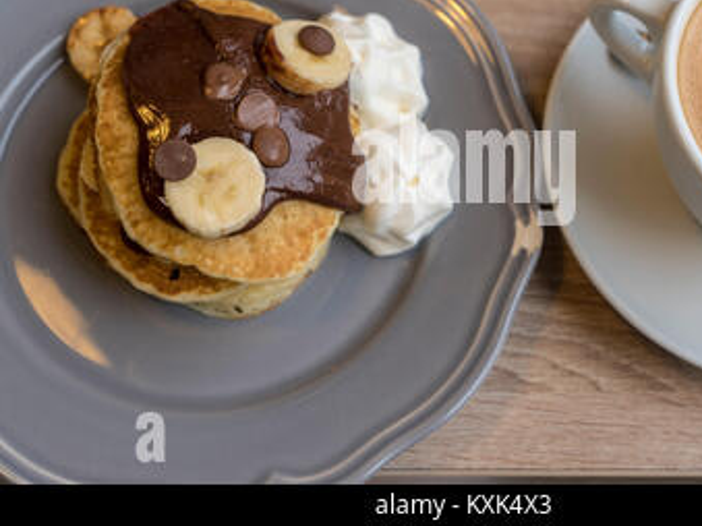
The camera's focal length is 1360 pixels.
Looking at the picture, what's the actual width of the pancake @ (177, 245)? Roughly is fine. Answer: 92 mm.
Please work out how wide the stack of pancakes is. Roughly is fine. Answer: 116 mm.
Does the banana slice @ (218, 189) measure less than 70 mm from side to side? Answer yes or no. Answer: Yes.
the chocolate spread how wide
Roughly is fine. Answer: 74 mm.
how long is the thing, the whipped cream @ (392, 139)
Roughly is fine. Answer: 87 mm.
